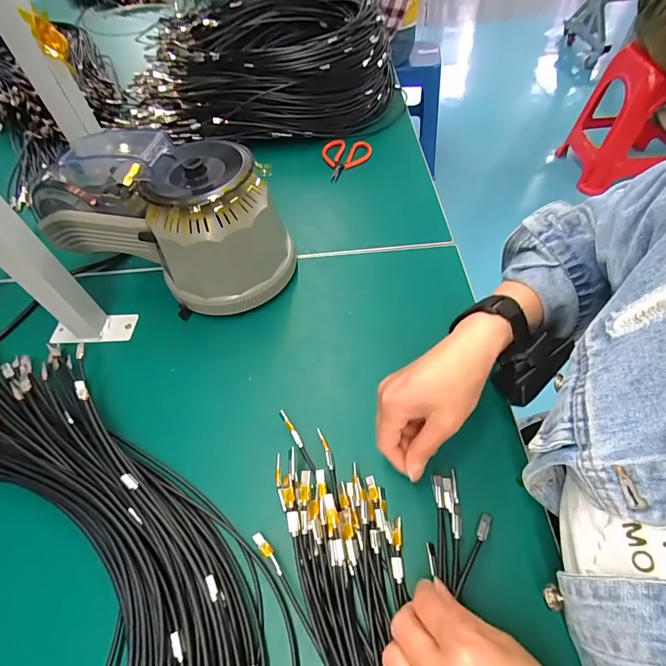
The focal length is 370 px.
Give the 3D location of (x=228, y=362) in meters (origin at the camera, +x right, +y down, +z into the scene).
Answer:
(-0.116, 0.033, 0.415)

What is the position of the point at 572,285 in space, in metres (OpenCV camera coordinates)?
(0.206, -0.041, 0.321)

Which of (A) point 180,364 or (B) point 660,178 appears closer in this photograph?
(B) point 660,178

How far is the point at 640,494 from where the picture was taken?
0.190m

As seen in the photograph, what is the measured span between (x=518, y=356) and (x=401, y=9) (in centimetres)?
154.4

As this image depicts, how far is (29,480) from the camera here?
0.329 meters

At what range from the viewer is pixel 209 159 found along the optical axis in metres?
0.396

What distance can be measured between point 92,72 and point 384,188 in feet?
2.314

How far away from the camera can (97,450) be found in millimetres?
335

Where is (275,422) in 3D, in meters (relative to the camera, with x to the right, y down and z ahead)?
(-0.058, 0.090, 0.376)

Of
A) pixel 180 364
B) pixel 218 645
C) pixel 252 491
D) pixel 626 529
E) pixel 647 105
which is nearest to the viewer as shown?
pixel 626 529

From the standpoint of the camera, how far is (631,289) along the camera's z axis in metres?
0.211

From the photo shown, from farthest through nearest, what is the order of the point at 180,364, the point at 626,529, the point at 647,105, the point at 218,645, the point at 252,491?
the point at 647,105, the point at 180,364, the point at 252,491, the point at 218,645, the point at 626,529

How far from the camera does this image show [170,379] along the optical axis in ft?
1.339

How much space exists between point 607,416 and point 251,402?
296mm

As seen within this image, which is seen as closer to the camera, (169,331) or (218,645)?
(218,645)

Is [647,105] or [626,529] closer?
[626,529]

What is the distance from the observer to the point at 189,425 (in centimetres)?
37.3

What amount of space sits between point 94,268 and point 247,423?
33.5 centimetres

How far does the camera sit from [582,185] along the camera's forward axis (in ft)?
5.845

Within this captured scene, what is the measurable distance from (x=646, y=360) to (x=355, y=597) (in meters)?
0.246

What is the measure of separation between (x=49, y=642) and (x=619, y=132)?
2179mm

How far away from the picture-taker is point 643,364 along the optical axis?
19.4cm
